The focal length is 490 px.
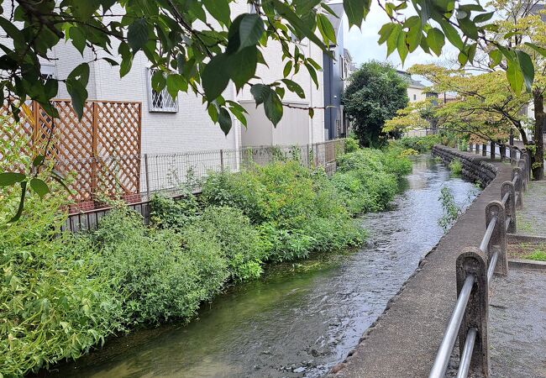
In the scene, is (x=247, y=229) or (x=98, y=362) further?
(x=247, y=229)

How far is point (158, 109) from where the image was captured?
38.9 ft

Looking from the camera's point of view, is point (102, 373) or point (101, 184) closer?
point (102, 373)

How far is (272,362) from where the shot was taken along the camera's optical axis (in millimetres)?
5922

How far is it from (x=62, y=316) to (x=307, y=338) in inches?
122

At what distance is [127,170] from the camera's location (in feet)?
31.1

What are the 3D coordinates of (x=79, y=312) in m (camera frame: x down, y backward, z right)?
(1.37, -5.41, -2.15)

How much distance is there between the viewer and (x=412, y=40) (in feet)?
5.40

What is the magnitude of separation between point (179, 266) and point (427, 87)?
501 inches

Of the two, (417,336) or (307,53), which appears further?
(307,53)

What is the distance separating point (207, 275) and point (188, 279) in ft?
2.47

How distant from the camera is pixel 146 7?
151 cm

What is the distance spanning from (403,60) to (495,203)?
13.8 feet

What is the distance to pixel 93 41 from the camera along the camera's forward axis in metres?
1.91

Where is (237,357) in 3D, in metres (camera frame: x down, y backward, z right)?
(2.10, -6.07, -0.44)

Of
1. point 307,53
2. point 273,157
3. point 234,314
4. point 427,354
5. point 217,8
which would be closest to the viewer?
point 217,8

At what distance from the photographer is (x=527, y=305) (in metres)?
5.07

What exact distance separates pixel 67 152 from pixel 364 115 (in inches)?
1040

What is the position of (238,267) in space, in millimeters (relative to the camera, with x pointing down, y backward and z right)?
(1446, -8977, -626)

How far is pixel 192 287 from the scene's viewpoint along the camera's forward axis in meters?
7.33

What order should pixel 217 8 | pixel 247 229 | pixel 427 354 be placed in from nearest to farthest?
1. pixel 217 8
2. pixel 427 354
3. pixel 247 229

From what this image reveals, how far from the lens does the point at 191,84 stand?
2.23 metres

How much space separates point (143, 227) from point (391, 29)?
7206 mm
